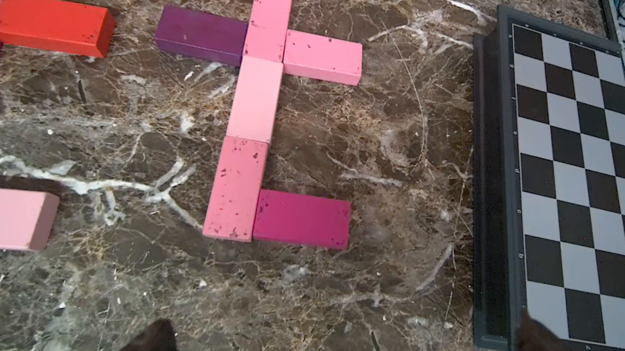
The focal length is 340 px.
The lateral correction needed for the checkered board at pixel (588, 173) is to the right.
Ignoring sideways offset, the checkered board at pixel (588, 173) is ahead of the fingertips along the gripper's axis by 15.6 cm.
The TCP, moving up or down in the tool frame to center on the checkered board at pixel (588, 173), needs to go 4.3 cm down.
